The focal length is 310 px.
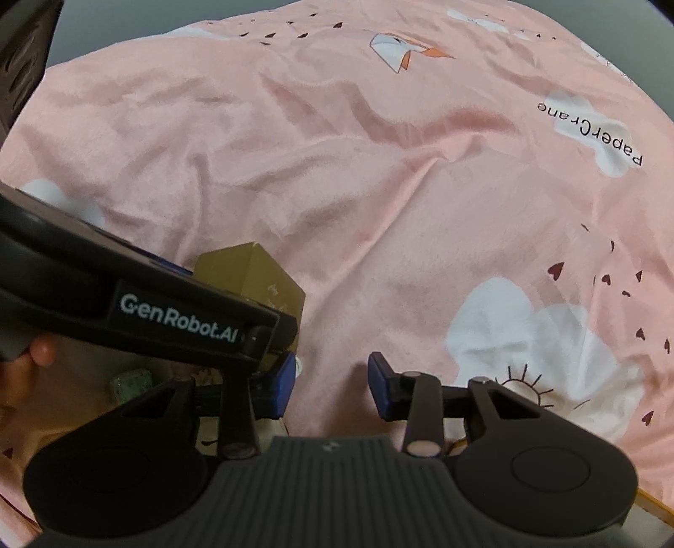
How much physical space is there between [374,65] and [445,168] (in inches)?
4.79

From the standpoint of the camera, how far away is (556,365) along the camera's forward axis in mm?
167

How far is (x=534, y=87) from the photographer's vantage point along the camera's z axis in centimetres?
30.8

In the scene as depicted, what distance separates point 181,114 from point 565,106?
45.4cm

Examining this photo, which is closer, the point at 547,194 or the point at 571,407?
the point at 571,407

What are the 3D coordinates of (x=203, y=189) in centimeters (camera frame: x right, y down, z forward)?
(-7.8, -5.7, 17.0)

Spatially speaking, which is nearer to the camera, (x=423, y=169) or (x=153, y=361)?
(x=153, y=361)

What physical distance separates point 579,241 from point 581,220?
42 mm

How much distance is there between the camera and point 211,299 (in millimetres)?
83

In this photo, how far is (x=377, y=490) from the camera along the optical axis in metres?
0.043

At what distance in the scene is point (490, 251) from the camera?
18.2 centimetres

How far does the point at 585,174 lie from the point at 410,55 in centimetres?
23.5

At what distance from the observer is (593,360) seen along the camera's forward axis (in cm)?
16.1

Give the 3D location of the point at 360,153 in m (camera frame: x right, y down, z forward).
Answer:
(0.019, -0.092, 0.207)

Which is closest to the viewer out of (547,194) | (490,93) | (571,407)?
(571,407)

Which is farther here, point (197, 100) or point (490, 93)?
point (490, 93)

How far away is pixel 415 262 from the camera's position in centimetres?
18.3

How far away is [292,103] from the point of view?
204 millimetres

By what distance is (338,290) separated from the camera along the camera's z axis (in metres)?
0.189

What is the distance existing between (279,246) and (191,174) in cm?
7.2

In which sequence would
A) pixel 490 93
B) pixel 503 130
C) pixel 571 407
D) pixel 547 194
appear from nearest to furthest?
pixel 571 407, pixel 547 194, pixel 503 130, pixel 490 93

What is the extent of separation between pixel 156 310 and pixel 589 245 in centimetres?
27.4

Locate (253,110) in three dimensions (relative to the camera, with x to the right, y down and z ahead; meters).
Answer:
(-0.055, -0.120, 0.188)
